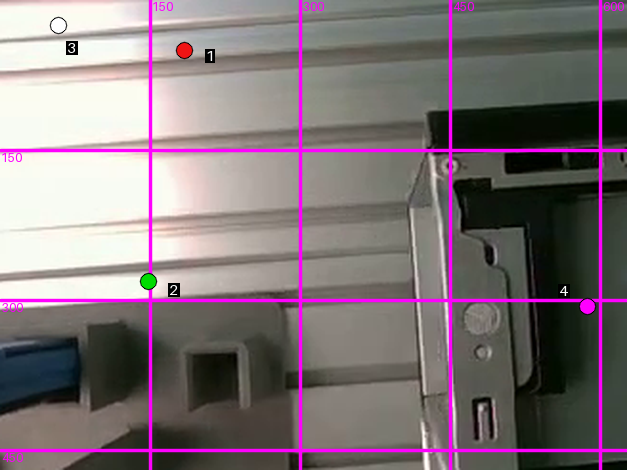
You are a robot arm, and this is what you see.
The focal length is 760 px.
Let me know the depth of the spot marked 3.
Depth: 39.7 cm.
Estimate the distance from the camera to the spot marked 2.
About 38.5 cm.
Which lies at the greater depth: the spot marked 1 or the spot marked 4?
I'd go with the spot marked 1.
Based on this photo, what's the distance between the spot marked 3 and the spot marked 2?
About 13.7 cm, straight-line.
